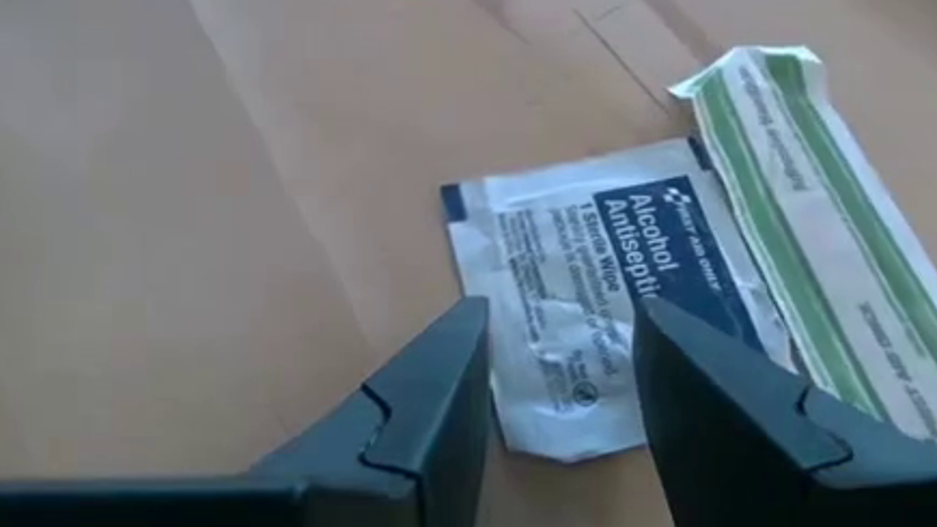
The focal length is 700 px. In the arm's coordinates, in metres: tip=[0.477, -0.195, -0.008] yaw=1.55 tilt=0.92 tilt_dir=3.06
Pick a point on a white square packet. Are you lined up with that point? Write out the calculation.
White square packet: pixel (589, 295)
Spot straight below the gripper: (561, 354)
Gap right in the image ~ 0.006 m
Gap up in the image ~ 0.011 m
Image right, in the arm's axes = (cos(yaw), sin(yaw)) = (cos(1.55), sin(1.55)) = (0.021, 1.000)
Image up, in the arm's axes = (-sin(yaw), cos(yaw)) = (-1.000, 0.021)
Move = gap right * image right + gap up * image up = 0.006 * (0.021, 1.000) + 0.011 * (-1.000, 0.021) = (-0.011, 0.006) m
Goal = tip + move = (0.477, -0.195) + (-0.011, 0.006) = (0.466, -0.189) m
Distance to move = sqrt((-0.011)**2 + 0.006**2) = 0.013 m
Lined up (within 0.02 m)? 0.013 < 0.02, so yes
